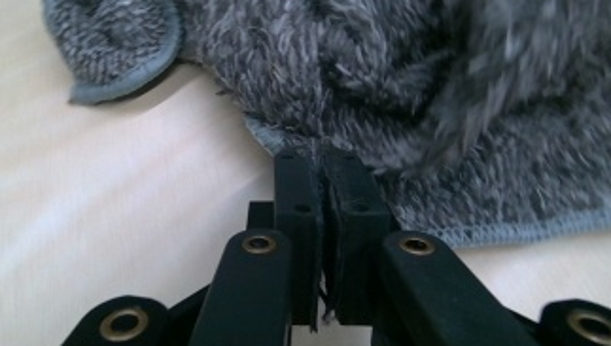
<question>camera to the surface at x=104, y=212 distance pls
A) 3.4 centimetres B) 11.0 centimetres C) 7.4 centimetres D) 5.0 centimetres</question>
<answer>B</answer>
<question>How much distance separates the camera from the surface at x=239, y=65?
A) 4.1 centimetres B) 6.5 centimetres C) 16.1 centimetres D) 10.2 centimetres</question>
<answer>D</answer>
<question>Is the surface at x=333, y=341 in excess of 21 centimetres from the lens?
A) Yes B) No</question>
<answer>B</answer>
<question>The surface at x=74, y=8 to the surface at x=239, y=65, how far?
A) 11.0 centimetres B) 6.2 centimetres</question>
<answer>B</answer>
